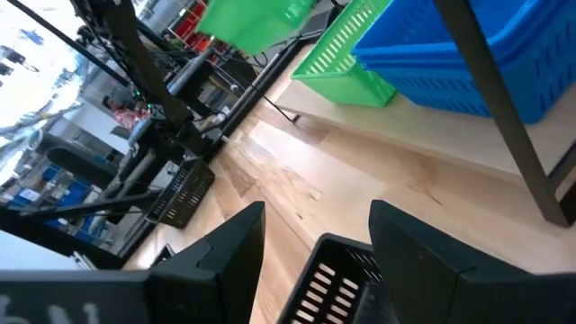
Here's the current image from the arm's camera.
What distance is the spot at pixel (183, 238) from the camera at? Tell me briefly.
Maybe 575 millimetres.
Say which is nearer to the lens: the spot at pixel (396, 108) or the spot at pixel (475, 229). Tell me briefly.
I'd say the spot at pixel (475, 229).
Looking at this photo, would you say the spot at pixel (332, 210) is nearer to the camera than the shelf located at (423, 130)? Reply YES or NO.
NO
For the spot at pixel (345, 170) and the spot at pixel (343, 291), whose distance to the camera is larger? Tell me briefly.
Farther: the spot at pixel (345, 170)
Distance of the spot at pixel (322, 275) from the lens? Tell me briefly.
Around 211 millimetres.
